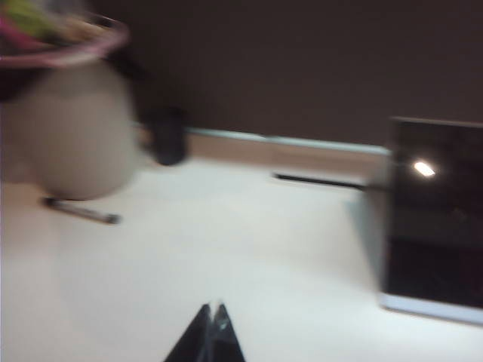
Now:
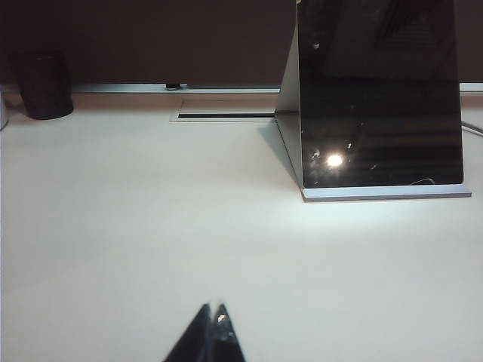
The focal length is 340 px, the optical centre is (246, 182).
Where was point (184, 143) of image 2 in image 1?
[277, 212]
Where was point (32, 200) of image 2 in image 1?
[163, 261]
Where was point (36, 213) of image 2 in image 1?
[166, 276]
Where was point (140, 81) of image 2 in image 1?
[244, 128]
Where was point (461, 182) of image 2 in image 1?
out of view
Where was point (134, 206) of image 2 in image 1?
[235, 282]
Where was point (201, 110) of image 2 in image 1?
[294, 169]
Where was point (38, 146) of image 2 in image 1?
[164, 200]
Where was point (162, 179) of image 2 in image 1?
[257, 255]
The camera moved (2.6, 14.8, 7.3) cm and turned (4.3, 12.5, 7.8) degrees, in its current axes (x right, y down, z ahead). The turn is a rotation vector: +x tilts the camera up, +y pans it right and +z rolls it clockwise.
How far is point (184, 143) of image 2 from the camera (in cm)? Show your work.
Same point in image 1: (277, 212)
Lens distortion: small
With the camera's turn undone = (277, 212) rotated by (-4.3, -12.5, -7.8) degrees = (208, 239)
Disparity in y = 239 - 143 = 96 px
Pixels from centre = 239 - 182 = 57 px
Depth = (focal length * move down - pixels from centre * move ahead) / disparity = (340 * 14.8 - 57 * 7.3) / 96 = (5032 - 416.1) / 96 = 4615.9 / 96 = 48.1 cm
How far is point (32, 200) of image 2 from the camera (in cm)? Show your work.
Same point in image 1: (163, 261)
Lens distortion: small
With the camera's turn undone = (163, 261) rotated by (-4.3, -12.5, -7.8) degrees = (91, 313)
Disparity in y = 313 - 200 = 113 px
Pixels from centre = 313 - 182 = 131 px
Depth = (focal length * move down - pixels from centre * move ahead) / disparity = (340 * 14.8 - 131 * 7.3) / 113 = (5032 - 956.3) / 113 = 4075.7 / 113 = 36.1 cm
